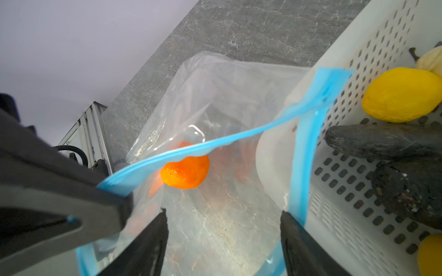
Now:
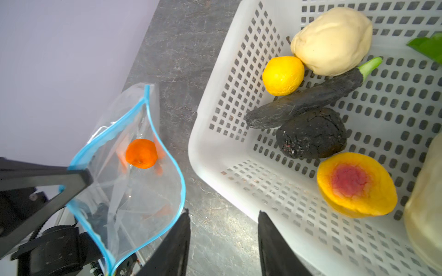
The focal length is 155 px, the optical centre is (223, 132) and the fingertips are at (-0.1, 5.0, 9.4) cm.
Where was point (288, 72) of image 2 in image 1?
[425, 93]
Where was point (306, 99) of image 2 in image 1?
[434, 139]
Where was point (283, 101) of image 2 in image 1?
[397, 130]
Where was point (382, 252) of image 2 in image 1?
out of view
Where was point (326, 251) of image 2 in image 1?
out of view
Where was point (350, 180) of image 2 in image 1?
out of view
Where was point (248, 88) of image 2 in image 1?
[347, 95]
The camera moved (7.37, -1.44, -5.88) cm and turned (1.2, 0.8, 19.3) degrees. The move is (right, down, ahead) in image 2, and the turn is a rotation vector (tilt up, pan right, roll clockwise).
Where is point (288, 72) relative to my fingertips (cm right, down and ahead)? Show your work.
Same point in image 1: (425, 93)
Lens distortion: small
Without the rotation = (425, 93) rotated by (-1.2, -0.8, -19.3) degrees = (395, 35)
Shift in x = 395 - 288 = 107 px
Pixels from centre = 395 - 223 = 172 px
Depth = (focal length * move right - pixels from centre * move ahead) / shift = (155 * 7.37 - 172 * (-5.88)) / 107 = (1142.35 - (-1011.36)) / 107 = 2153.71 / 107 = 20.1 cm
Right of the camera: about 8.4 cm
Down from the camera: about -7.2 cm
From the fingertips = (right, down, depth) - fingertips = (8.4, -7.2, 20.1) - (-0.1, 5.0, 9.4) = (8.5, -12.2, 10.7) cm
If I closed now, would that point be between the fingertips? no
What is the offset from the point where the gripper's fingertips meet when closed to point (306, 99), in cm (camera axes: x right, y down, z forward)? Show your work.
Same point in image 1: (434, 139)
Lens distortion: small
Without the rotation = (434, 139) rotated by (-1.2, -0.8, -19.3) degrees = (419, 74)
Shift in x = 419 - 306 = 113 px
Pixels from centre = 419 - 223 = 196 px
Depth = (focal length * move right - pixels from centre * move ahead) / shift = (155 * 7.37 - 196 * (-5.88)) / 113 = (1142.35 - (-1152.48)) / 113 = 2294.83 / 113 = 20.3 cm
Right of the camera: about 10.8 cm
Down from the camera: about -4.1 cm
From the fingertips = (right, down, depth) - fingertips = (10.8, -4.1, 20.3) - (-0.1, 5.0, 9.4) = (10.9, -9.1, 10.9) cm
If I closed now, would that point be between the fingertips? no
